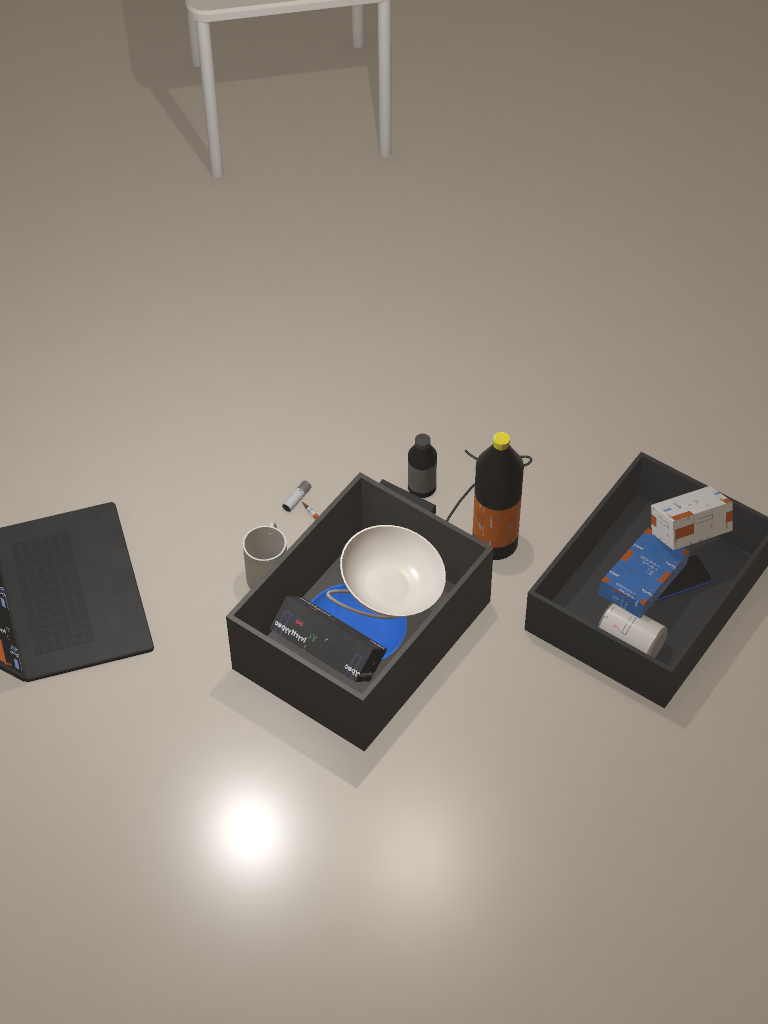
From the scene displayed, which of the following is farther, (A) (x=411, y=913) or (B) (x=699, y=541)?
(B) (x=699, y=541)

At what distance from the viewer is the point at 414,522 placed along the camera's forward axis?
372.2 cm

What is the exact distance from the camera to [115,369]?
13.526ft

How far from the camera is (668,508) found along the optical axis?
369.1 centimetres

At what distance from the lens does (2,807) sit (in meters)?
3.506

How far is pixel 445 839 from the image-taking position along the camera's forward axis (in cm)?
346.2

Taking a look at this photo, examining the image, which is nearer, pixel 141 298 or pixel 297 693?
pixel 297 693

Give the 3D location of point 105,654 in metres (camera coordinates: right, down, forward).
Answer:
(-0.511, 0.261, 3.684)

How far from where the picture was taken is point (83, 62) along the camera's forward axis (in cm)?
470.5

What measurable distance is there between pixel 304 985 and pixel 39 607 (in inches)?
35.69

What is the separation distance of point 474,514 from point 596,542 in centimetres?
25.1

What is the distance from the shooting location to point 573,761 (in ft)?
11.662

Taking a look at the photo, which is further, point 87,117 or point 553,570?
point 87,117

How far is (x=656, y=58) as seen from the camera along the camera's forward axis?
4.701 m

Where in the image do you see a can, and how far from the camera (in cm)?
[634,629], 363.6 cm

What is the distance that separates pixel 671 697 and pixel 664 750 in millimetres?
108

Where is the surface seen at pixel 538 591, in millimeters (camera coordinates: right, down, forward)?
(281, 145, 3655)

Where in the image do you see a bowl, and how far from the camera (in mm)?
[392,571], 3654 mm

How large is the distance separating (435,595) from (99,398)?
90.6 centimetres
